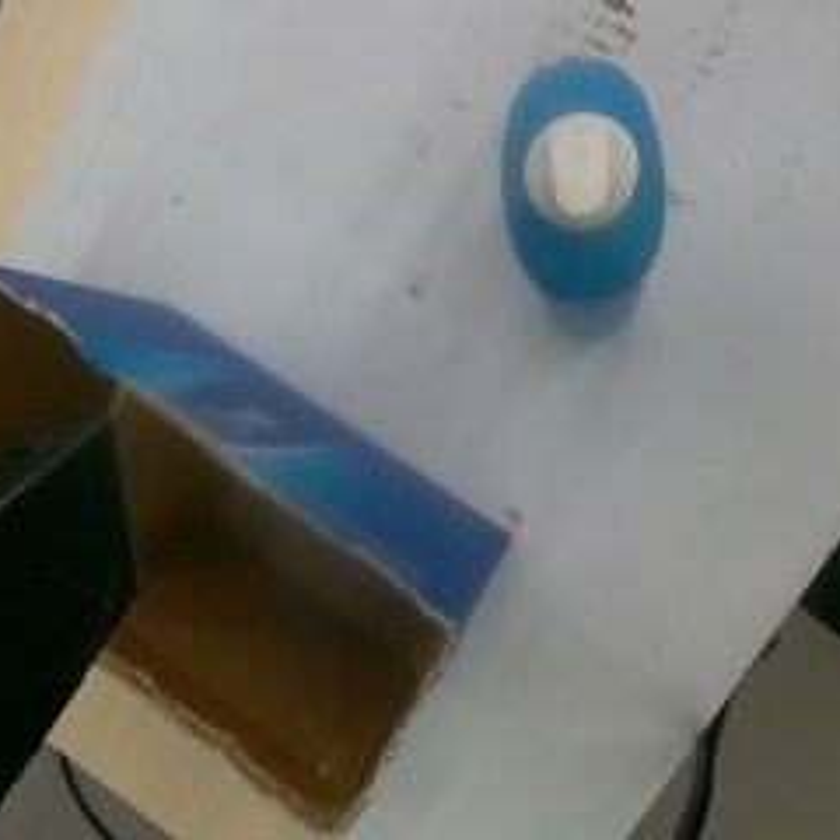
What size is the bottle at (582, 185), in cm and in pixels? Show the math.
True size ~ 8.0 cm
Endpoints: (582, 61), (582, 302)
Size in the image = 302 - 61 = 241 px
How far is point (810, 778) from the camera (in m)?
1.09
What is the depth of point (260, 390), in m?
0.39
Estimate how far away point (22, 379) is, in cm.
38.5
